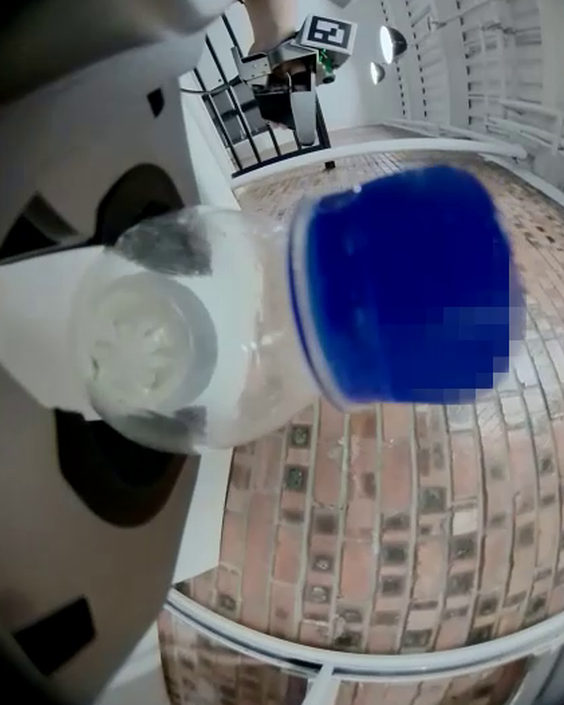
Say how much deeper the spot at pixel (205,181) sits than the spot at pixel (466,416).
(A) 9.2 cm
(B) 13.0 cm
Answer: A
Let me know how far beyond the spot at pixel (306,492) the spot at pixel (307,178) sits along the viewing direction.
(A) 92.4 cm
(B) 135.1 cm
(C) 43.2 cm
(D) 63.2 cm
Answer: A
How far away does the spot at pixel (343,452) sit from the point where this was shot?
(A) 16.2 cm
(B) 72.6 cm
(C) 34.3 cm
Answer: C
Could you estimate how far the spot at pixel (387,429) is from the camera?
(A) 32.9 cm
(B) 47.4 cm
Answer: A
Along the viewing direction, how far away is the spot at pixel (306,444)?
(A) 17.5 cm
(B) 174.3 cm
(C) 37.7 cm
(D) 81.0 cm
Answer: C
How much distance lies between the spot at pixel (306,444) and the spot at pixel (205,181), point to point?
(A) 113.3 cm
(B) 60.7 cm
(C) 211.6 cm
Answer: B
